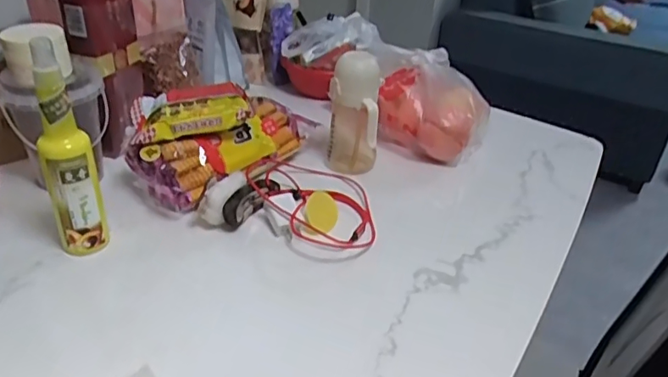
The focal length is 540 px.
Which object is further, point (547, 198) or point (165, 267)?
point (547, 198)

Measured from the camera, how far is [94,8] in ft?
2.339

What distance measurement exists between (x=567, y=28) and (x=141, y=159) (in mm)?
2062

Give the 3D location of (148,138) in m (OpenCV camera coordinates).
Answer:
(-0.238, -0.064, 0.693)

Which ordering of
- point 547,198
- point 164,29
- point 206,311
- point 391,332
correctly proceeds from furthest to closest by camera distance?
point 164,29 > point 547,198 > point 206,311 > point 391,332

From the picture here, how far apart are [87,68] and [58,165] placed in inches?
8.58

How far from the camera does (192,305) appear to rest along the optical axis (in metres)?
0.615

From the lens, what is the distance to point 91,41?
72.1 centimetres

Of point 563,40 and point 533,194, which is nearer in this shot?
point 533,194

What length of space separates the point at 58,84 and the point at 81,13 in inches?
8.44

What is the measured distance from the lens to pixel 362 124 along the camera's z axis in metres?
0.786

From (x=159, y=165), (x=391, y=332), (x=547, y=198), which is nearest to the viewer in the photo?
(x=391, y=332)

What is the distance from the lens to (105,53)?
0.748 m

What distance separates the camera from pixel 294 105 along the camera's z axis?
1.071 m

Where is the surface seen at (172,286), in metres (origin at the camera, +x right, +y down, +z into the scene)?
(-0.187, 0.114, 0.626)

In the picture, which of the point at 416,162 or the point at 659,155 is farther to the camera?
the point at 659,155

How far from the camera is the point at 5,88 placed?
0.650 metres

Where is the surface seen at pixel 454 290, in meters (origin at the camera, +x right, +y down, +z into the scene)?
(0.137, 0.116, 0.611)

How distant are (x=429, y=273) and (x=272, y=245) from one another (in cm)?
19.2

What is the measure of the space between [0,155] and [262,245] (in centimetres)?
44.7

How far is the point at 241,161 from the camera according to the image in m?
0.748

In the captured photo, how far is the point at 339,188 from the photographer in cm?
78.3

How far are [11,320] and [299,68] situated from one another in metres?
0.644
